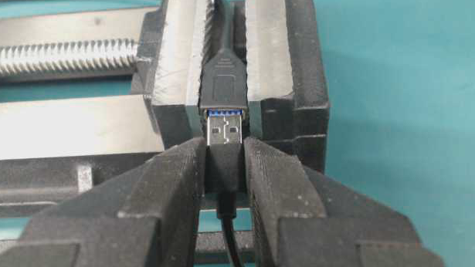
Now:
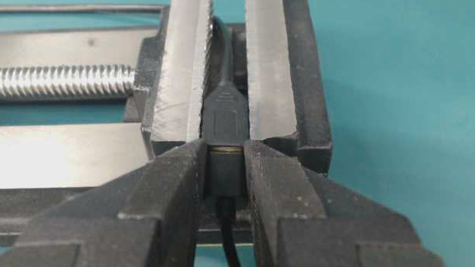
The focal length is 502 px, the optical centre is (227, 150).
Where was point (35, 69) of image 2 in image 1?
[42, 45]
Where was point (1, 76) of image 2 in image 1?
[10, 53]
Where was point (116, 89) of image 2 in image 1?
[120, 62]
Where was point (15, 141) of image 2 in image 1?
[26, 115]
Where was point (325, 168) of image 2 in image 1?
[323, 129]
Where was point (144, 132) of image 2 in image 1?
[146, 99]
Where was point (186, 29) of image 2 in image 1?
[186, 1]
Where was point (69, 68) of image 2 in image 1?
[75, 43]
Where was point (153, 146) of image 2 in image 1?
[154, 110]
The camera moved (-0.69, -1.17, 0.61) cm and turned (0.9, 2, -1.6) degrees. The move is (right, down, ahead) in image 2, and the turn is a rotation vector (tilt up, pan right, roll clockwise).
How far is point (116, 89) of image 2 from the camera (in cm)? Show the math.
In image 1: (120, 62)
Lens distortion: small
With the camera's turn undone = (120, 62) rotated by (-0.9, -2, 1.6) degrees = (104, 66)
Shift in y = 66 - 89 = -23 px
Pixels from centre = 66 - 150 = -84 px
Depth = (focal length * move down - pixels from centre * move ahead) / shift = (502 * (-1.17) - (-84) * 0.61) / (-23) = (-587.34 - (-51.24)) / (-23) = -536.1 / (-23) = 23.3 cm
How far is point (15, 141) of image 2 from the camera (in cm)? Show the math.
In image 1: (26, 115)
Lens distortion: small
With the camera's turn undone = (26, 115) rotated by (-0.9, -2, 1.6) degrees = (7, 117)
Shift in y = 117 - 141 = -24 px
Pixels from centre = 117 - 150 = -33 px
Depth = (focal length * move down - pixels from centre * move ahead) / shift = (502 * (-1.17) - (-33) * 0.61) / (-24) = (-587.34 - (-20.13)) / (-24) = -567.21 / (-24) = 23.6 cm
